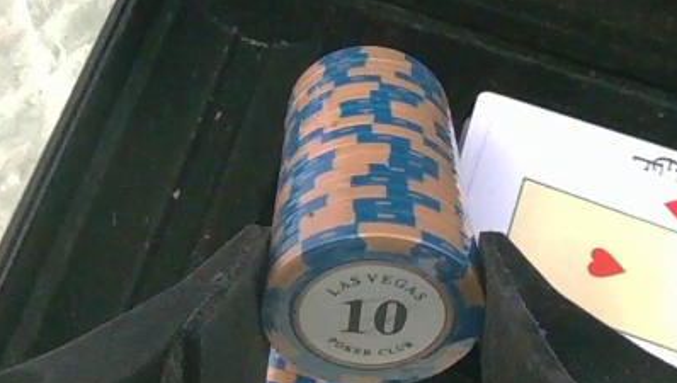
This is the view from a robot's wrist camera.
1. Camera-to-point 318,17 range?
8.4 inches
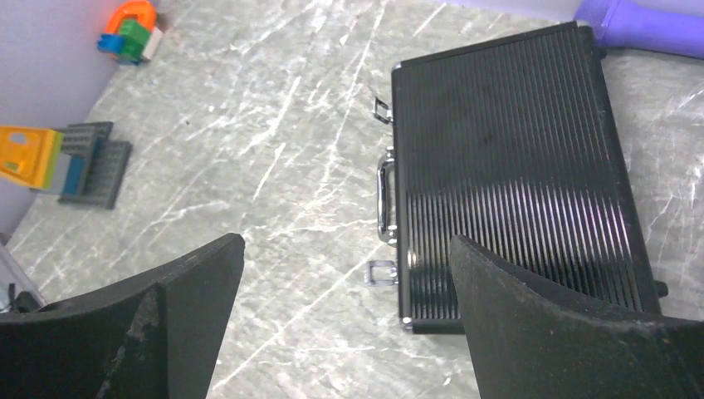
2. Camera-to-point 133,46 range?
27.1 inches
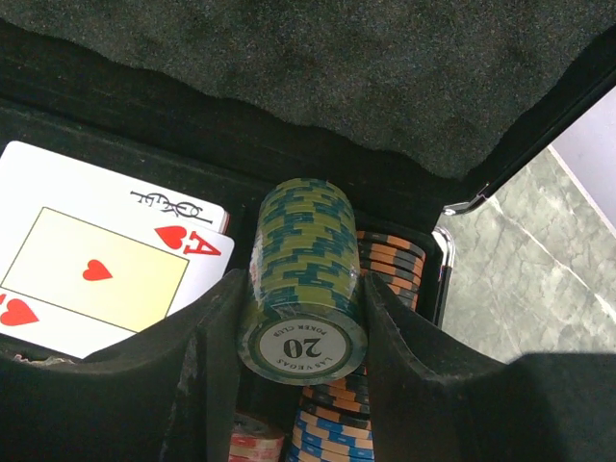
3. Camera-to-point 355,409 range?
6.3 inches
